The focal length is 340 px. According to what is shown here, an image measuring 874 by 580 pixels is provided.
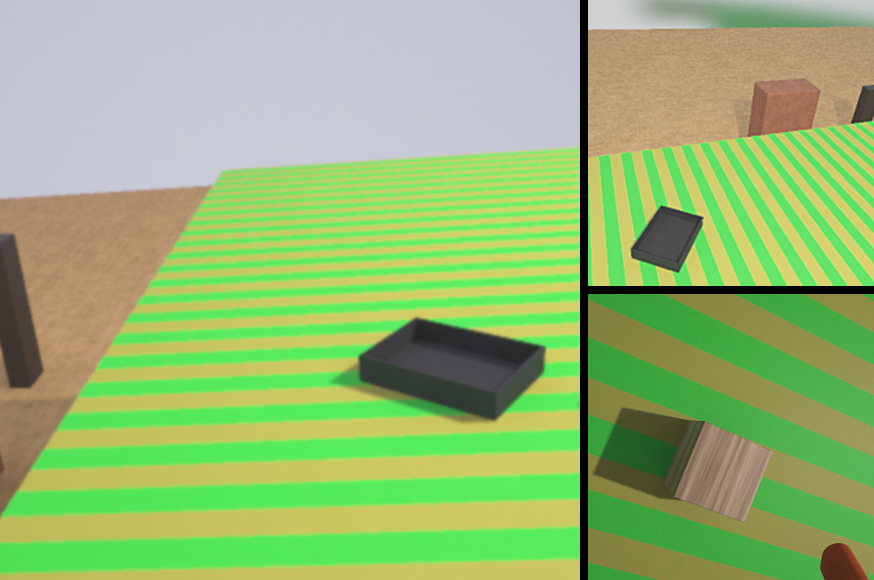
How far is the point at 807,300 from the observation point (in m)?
0.31

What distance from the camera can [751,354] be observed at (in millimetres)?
297

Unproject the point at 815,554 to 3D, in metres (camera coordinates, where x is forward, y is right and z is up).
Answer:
(0.328, 0.080, -0.111)

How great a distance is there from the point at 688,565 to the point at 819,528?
0.418 feet

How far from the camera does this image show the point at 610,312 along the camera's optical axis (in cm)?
25.9

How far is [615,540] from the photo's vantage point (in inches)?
10.62

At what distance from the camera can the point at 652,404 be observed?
0.27 metres

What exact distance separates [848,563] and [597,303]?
24.2 centimetres

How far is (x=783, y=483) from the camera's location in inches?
12.33

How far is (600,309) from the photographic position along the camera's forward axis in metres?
0.26

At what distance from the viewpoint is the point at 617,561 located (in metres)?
0.27

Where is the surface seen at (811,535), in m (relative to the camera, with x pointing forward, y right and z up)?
(0.326, 0.075, -0.092)

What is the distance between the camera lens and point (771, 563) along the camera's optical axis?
314 millimetres

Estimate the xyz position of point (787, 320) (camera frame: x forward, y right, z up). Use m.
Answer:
(0.305, 0.049, 0.103)
